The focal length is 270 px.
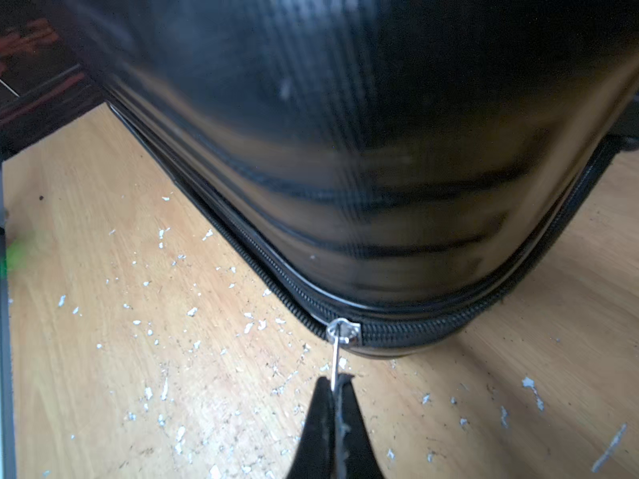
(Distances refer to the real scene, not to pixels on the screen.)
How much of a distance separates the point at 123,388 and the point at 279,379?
0.130 metres

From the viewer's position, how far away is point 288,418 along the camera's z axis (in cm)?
18.1

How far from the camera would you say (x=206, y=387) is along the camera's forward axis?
20.2 cm

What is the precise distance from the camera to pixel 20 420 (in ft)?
0.718

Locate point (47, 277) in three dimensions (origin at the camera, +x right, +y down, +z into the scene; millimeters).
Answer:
(-293, 38, 292)

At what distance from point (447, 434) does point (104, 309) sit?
301 mm

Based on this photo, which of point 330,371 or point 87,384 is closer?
point 330,371

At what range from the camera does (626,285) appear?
0.179 metres

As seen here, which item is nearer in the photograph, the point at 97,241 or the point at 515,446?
the point at 515,446

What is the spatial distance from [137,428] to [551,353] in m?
0.289

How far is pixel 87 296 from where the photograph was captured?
26.8cm

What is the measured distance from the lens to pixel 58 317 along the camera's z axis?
26.3 cm

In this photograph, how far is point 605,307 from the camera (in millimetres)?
176

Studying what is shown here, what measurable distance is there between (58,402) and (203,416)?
0.433ft

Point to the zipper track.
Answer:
(414, 331)

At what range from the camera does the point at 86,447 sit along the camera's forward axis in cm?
19.9

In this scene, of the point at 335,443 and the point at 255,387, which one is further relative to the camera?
the point at 255,387

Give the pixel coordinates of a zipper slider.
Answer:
(344,331)

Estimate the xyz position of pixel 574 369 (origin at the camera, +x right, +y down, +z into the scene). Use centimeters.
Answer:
(15.7, 7.4, 16.3)
